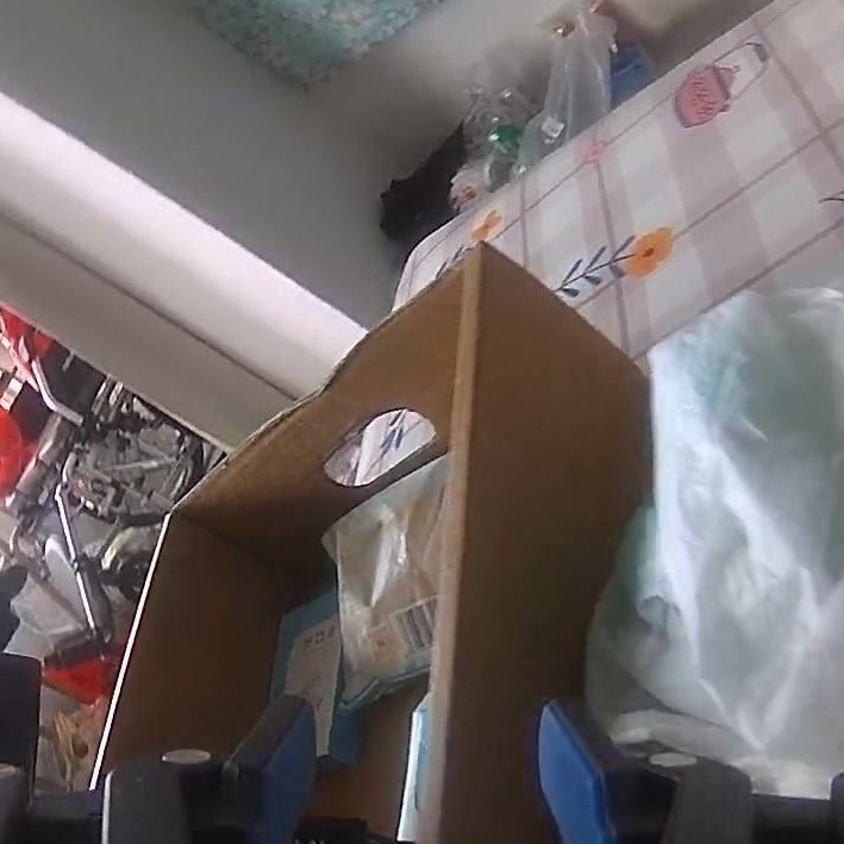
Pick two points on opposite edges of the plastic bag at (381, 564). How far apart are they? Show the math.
Physical size ≈ 12.3 cm
Endpoints: (375, 697), (386, 487)
Size in the image = √((386 - 375)² + (697 - 487)²) = 210 px
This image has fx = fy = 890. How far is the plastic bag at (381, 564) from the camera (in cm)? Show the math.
Depth = focal length × physical size / size in the image = 890 × 12.3 / 210 = 52.1 cm
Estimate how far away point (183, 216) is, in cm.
179.5
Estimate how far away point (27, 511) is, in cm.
250.3
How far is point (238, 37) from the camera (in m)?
2.020
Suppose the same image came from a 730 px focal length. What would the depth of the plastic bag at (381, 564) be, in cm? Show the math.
Depth = focal length × physical size / size in the image = 730 × 12.3 / 210 = 42.8 cm
